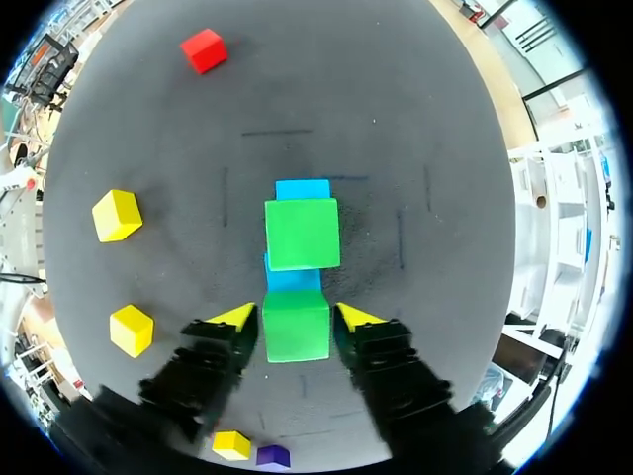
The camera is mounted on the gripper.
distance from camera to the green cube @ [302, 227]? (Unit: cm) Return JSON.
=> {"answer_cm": 8.5}
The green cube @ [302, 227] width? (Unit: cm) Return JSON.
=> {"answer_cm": 3.0}
